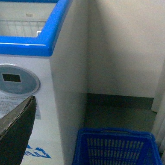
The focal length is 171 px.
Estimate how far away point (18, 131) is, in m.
0.079
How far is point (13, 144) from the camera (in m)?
0.076
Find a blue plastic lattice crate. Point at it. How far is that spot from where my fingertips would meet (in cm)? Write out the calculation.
Where the fingertips would meet: pixel (103, 102), depth ≈ 10.0 cm
Blue plastic lattice crate: pixel (115, 148), depth ≈ 83.5 cm
Forward = object depth − fingertip depth = 83.5 − 10.0 = 73.5 cm
Right of the fingertips ≈ 11.9 cm
Down from the fingertips ≈ 39.2 cm
Distance = √(forward² + right² + down²) = √(73.5² + 11.9² + 39.2²) = 84.1 cm
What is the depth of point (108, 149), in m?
0.842
